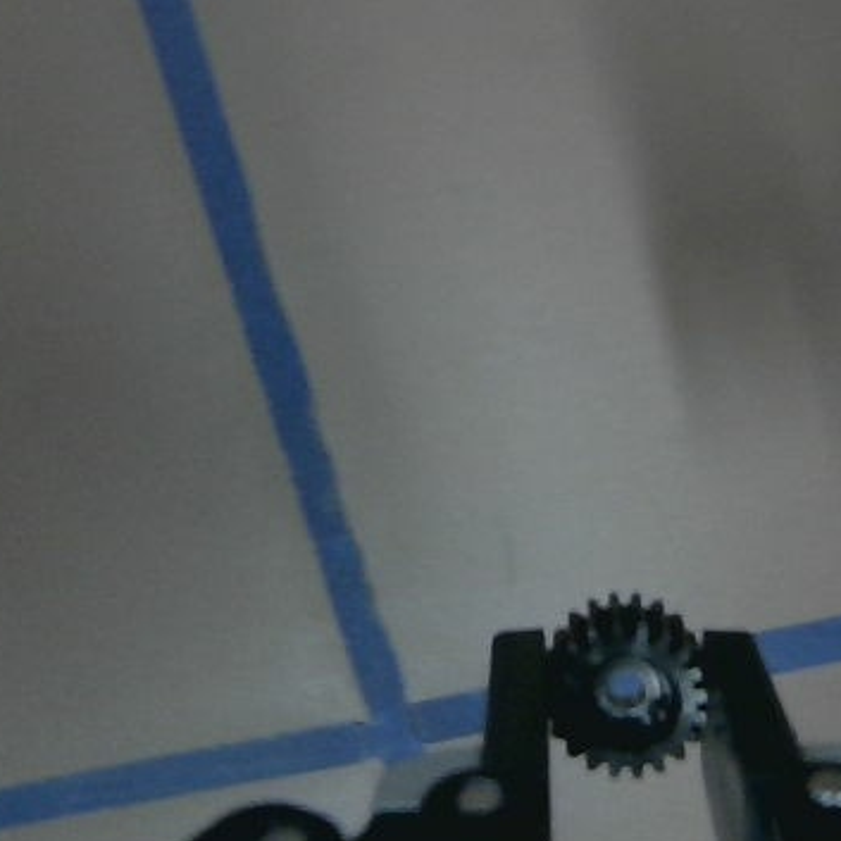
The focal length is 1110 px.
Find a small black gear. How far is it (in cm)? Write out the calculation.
Location: (627, 696)
Edges: (621, 601), (633, 772)
Size in the image = sqrt((633 - 621)**2 + (772 - 601)**2) = 171 px
Physical size ~ 2.2 cm
Distance = focal length * physical size / size in the image = 1110 * 2.2 / 171 = 14.3 cm
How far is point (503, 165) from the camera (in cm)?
21.2
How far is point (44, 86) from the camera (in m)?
0.215
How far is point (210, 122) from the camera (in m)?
0.214
